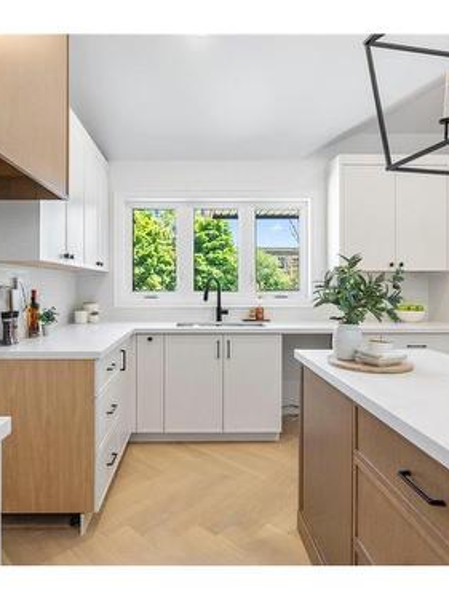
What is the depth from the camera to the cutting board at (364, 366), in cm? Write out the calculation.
Edge pixels: (329, 363), (413, 367)
Real size across the line of sight ≈ 29.8 cm
Size in the image = √((413 − 329)² + (367 − 363)²) = 84 px
Focal length ≈ 410 px
Distance from the camera = focal length × real size ÷ size in the image = 410 × 29.8 ÷ 84 = 145.5 cm
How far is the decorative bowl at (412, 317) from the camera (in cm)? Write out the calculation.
Edge pixels: (398, 315), (426, 315)
Real size across the line of sight ≈ 22.4 cm
Size in the image = 426 − 398 = 28 px
Distance from the camera = focal length × real size ÷ size in the image = 410 × 22.4 ÷ 28 = 328.0 cm
